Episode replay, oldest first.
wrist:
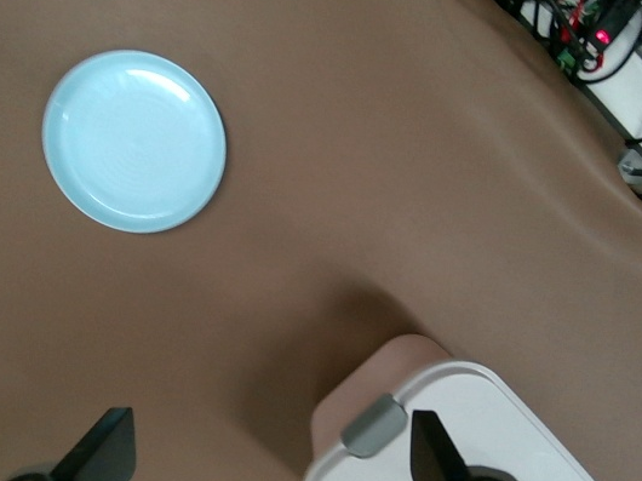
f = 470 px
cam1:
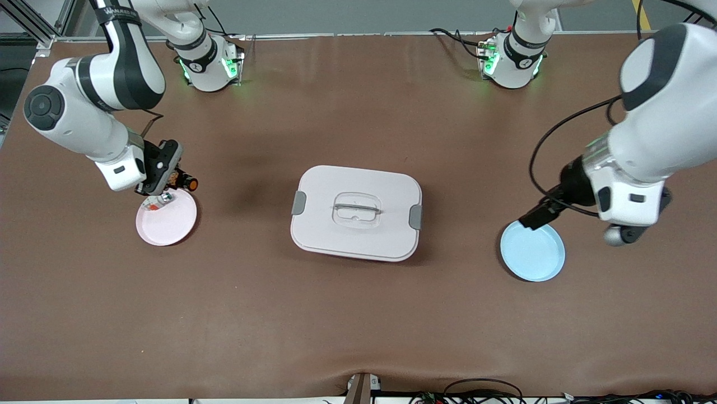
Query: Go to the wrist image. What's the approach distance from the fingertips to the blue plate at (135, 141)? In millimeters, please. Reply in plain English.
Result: It's 352 millimetres.
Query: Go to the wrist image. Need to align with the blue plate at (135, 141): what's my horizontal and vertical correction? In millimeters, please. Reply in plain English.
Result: The move is 169 millimetres left and 158 millimetres up.
